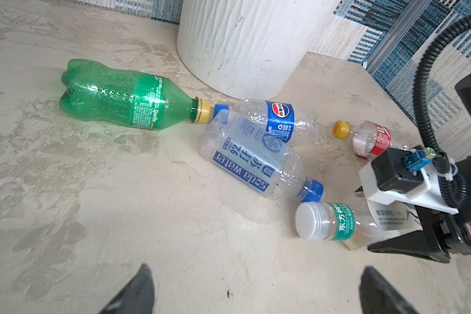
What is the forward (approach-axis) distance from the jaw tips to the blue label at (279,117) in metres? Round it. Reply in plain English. About 0.28 m.
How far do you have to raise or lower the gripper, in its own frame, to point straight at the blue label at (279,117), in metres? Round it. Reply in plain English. Move the gripper 0.07 m down.
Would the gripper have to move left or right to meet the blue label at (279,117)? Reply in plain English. right
